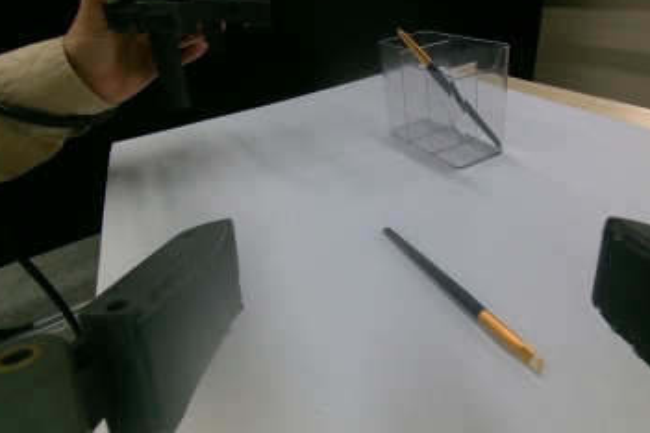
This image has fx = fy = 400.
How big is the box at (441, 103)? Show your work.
Actual span ≈ 12.8 cm
Opposite edges: (439, 157), (445, 33)
Span in the image = √((445 − 439)² + (157 − 33)²) = 124 px
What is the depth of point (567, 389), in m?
0.185
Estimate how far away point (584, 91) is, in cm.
151.9
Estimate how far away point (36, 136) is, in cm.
38.3
